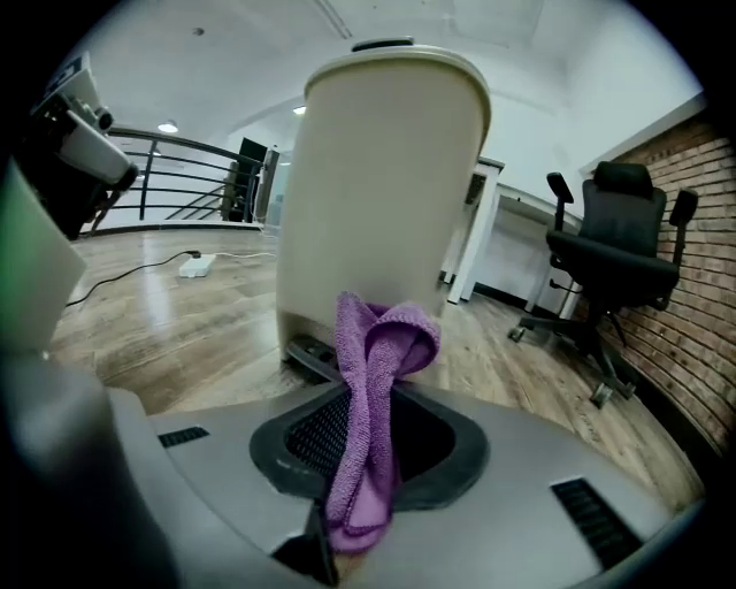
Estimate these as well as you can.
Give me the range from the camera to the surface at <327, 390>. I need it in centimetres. Around 8.7 centimetres.
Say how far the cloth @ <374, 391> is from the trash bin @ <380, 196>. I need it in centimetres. 13.3 centimetres
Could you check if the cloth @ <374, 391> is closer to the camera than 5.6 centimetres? no
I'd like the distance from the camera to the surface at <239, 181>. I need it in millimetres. Approximately 2144 millimetres.
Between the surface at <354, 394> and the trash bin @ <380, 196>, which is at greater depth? It would be the trash bin @ <380, 196>.
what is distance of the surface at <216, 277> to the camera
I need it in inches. 17.6 inches from the camera.
